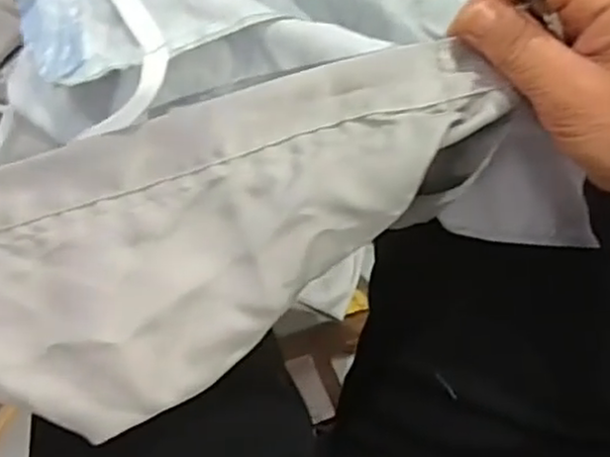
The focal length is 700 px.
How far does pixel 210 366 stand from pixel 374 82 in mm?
145

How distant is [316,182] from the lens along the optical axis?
11.90 inches

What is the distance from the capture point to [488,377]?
1.247 feet

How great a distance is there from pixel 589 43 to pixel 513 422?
19.9cm

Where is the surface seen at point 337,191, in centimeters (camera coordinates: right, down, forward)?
(1.4, -1.6, 30.2)

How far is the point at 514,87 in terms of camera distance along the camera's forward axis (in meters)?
0.30

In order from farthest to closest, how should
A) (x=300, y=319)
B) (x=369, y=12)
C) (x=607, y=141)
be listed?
(x=300, y=319), (x=369, y=12), (x=607, y=141)

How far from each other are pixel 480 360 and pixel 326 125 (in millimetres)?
162

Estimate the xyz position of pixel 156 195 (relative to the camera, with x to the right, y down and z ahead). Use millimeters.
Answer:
(-66, -15, 308)

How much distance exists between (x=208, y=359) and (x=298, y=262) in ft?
0.19

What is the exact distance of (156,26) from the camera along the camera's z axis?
1.006 feet

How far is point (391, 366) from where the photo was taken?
42.1 centimetres

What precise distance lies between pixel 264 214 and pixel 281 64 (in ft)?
0.22

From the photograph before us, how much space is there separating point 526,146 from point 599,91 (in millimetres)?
79

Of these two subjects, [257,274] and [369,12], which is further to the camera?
[369,12]

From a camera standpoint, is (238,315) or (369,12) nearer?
(238,315)

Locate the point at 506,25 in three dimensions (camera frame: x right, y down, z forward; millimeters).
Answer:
(83, -84, 290)

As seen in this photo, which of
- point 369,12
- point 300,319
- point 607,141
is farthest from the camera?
point 300,319

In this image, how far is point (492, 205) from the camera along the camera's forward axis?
14.29 inches

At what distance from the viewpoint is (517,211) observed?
36.2cm

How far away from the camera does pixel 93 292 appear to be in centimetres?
30.2

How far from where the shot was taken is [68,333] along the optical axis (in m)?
0.30

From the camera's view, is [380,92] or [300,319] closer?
[380,92]
